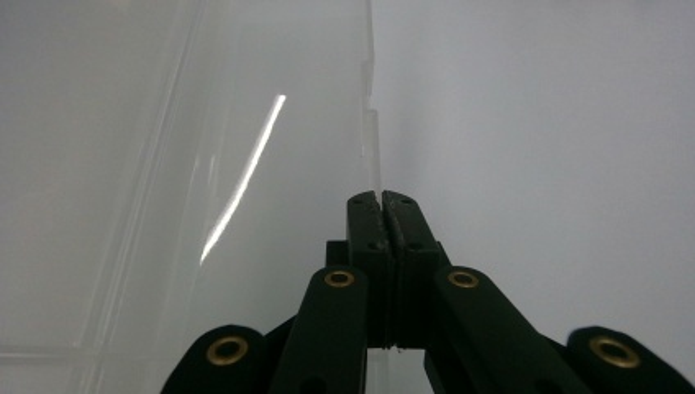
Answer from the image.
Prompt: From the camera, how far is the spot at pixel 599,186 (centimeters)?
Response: 15.3 cm

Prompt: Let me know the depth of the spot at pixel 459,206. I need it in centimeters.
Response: 15.7 cm

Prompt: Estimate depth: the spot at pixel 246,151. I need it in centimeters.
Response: 18.2 cm

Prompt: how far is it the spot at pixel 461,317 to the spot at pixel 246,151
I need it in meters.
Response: 0.147 m

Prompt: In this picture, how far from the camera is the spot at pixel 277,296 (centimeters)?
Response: 14.4 cm

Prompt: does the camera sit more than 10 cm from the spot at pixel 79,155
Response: yep

